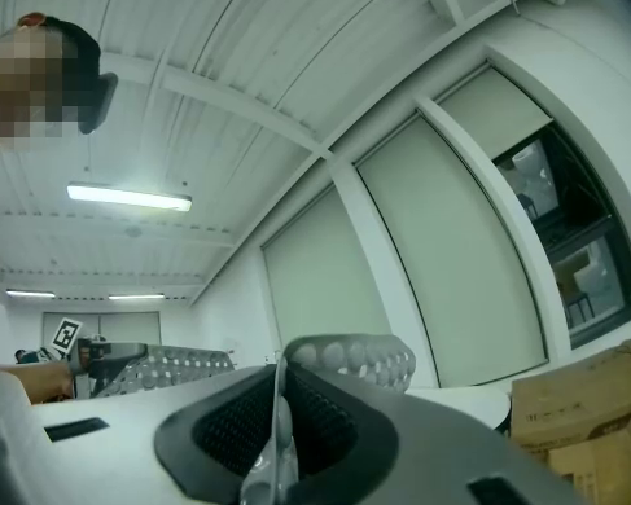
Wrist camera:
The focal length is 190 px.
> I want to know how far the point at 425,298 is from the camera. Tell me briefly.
Approximately 4 feet.
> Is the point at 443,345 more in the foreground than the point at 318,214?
yes
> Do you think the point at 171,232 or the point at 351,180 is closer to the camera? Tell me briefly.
The point at 351,180, by the look of it.
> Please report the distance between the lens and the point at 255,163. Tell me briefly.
Roughly 6 feet.
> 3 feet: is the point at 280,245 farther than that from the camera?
yes
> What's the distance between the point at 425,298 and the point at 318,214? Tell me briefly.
About 4 feet apart.
